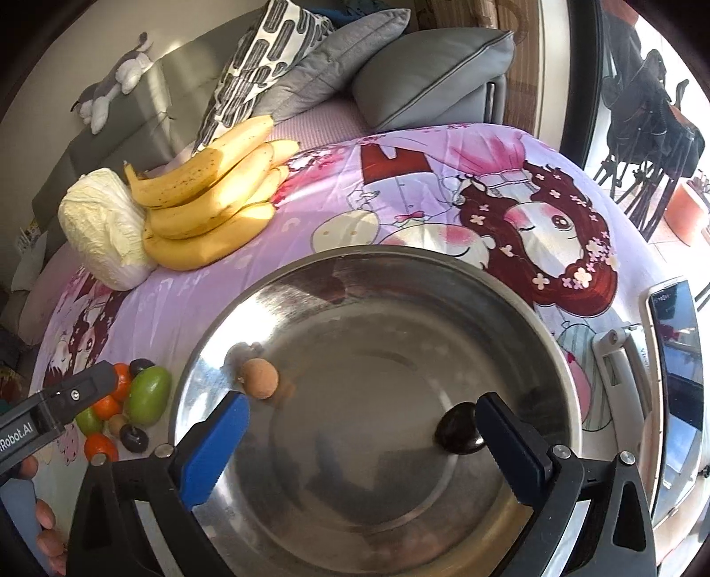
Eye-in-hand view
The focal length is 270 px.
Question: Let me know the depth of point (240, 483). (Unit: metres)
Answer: 0.14

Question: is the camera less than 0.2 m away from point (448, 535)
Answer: Yes

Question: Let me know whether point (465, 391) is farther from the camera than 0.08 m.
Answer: Yes

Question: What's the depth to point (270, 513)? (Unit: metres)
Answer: 0.13

